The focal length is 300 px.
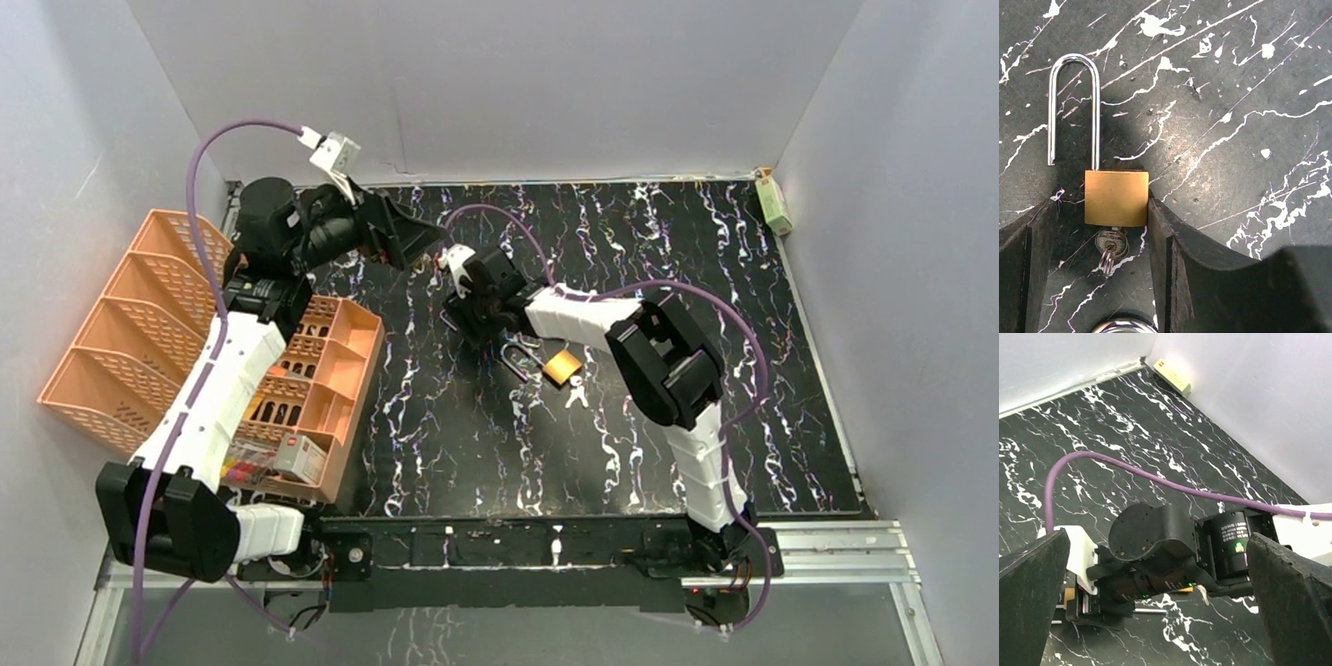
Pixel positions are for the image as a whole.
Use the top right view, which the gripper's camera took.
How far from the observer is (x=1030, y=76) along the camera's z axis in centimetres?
13.4

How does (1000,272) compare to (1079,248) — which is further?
(1079,248)

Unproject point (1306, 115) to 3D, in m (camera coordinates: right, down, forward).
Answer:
(0.068, -0.025, 0.160)

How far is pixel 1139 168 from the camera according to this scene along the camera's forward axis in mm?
150

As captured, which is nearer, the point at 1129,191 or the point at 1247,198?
the point at 1129,191

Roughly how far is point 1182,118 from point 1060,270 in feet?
0.328

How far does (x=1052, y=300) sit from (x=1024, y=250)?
8.3 centimetres

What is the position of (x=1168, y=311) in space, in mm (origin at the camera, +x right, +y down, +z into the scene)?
(1, 41, 87)

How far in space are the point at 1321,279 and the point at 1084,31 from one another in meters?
0.137

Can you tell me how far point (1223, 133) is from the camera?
154 mm

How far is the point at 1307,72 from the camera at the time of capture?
156mm

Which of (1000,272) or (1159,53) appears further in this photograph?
(1159,53)

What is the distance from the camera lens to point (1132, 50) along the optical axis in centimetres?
14.1

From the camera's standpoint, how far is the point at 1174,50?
144mm

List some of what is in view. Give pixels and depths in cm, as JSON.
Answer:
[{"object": "desk", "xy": [1272, 104], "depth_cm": 15.6}]

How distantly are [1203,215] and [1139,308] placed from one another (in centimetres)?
6.1

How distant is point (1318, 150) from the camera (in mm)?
164

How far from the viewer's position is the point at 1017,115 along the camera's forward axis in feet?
0.446
